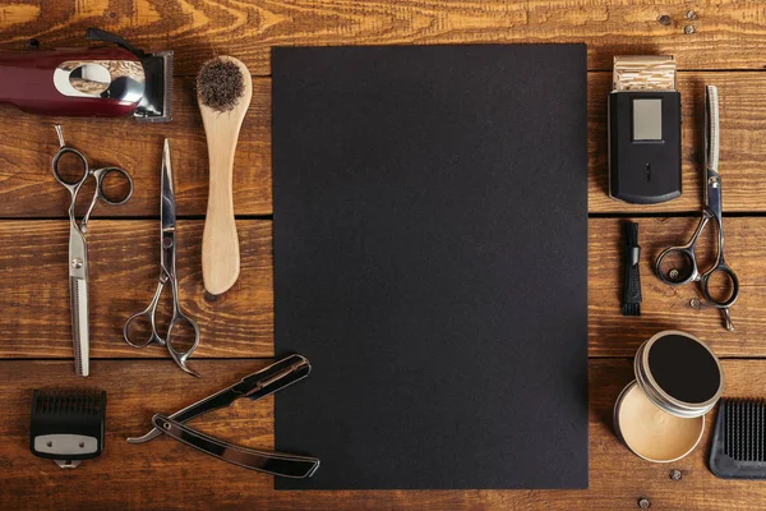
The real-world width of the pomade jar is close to 5.3 centimetres.
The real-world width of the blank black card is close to 20.8 centimetres.
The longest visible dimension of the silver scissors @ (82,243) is 16.7 centimetres.
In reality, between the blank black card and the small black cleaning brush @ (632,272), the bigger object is the blank black card.
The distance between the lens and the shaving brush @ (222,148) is 73.1 centimetres.
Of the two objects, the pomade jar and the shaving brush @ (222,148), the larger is the shaving brush.
